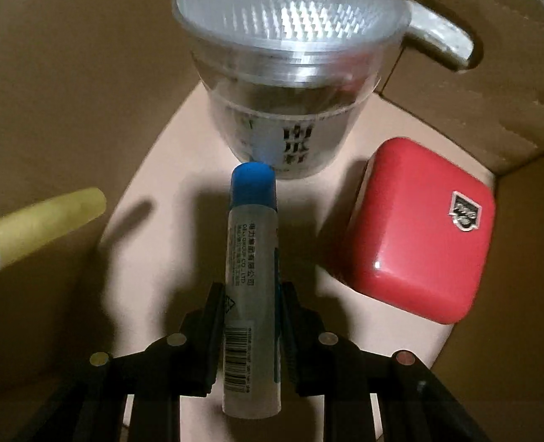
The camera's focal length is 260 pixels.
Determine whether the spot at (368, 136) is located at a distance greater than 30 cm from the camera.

No

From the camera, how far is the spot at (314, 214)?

About 16.3 cm

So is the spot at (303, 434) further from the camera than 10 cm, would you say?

Yes

